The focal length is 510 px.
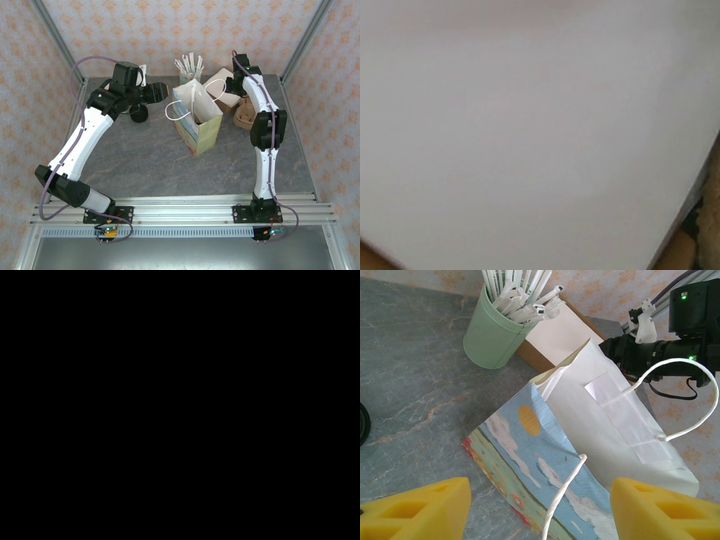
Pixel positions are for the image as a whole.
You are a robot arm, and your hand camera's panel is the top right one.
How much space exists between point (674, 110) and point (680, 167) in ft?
0.054

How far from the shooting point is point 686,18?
0.495 feet

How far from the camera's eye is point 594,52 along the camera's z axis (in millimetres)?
152

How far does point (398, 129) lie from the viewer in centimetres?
15.5

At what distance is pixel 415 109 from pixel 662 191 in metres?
0.078

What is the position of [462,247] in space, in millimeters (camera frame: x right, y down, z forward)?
(-24, 34, 153)

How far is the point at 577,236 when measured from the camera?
151mm

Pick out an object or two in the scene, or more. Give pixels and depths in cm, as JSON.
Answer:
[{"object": "white sheet", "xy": [488, 35], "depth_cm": 15.3}]

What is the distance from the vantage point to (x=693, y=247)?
0.156 m

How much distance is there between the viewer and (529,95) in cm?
15.3

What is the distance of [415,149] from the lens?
0.506 feet

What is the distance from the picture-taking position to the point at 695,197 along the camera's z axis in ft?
0.495

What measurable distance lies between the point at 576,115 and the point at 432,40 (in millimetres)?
50

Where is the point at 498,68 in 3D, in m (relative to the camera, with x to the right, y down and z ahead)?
(-0.013, -0.020, 0.153)

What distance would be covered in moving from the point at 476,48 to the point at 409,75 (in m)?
0.023
